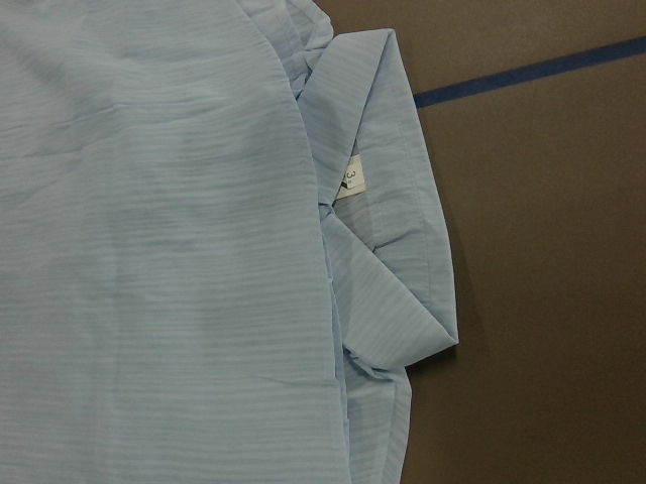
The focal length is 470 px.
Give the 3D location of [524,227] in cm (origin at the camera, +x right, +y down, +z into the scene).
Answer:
(11.0, -0.7, 25.6)

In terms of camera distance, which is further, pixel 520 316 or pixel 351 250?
pixel 351 250

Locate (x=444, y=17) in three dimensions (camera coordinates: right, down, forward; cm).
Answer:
(7.7, -14.2, 29.7)

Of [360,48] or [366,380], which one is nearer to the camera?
[366,380]

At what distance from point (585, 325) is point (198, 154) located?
0.818ft

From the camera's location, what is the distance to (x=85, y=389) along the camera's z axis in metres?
0.32

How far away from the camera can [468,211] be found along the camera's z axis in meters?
0.27

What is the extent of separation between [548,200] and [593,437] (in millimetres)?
122

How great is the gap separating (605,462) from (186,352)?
23.9 centimetres

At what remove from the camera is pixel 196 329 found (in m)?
0.30

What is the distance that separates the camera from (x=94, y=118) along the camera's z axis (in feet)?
1.17

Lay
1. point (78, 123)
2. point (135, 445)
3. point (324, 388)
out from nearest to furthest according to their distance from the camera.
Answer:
point (324, 388) < point (135, 445) < point (78, 123)

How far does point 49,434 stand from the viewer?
1.039 feet

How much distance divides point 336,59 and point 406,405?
0.728ft

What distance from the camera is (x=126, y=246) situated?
0.33m

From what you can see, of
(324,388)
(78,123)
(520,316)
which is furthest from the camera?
(78,123)

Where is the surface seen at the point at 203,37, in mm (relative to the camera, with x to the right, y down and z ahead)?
(-90, -152, 349)

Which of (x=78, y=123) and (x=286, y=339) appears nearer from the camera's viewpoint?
(x=286, y=339)

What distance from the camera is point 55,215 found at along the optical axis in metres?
0.35

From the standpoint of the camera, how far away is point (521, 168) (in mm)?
263

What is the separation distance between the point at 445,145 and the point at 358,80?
0.239 feet

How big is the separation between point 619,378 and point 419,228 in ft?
0.41

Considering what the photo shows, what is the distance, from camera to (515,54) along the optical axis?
278 millimetres
